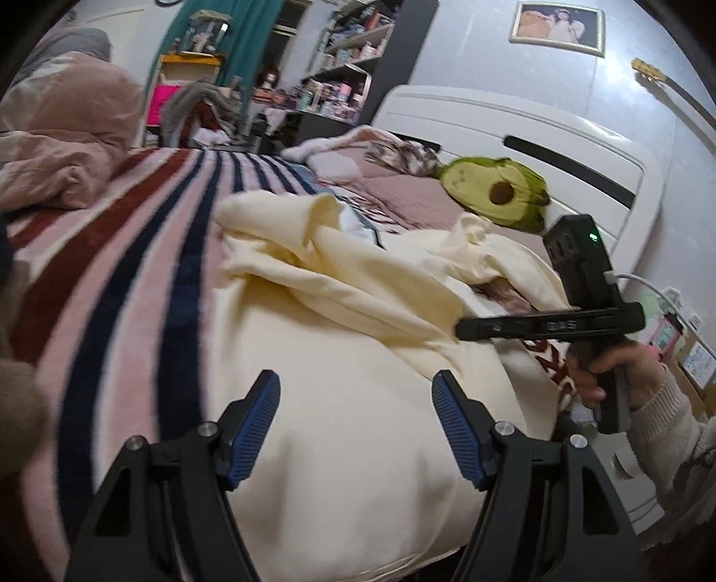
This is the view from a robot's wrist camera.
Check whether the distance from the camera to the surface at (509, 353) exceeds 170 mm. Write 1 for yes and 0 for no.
1

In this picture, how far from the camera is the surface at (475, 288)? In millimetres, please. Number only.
440

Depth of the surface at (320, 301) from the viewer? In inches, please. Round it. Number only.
9

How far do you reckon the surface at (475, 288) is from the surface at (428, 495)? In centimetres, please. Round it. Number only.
37

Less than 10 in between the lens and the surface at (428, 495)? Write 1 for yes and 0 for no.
1

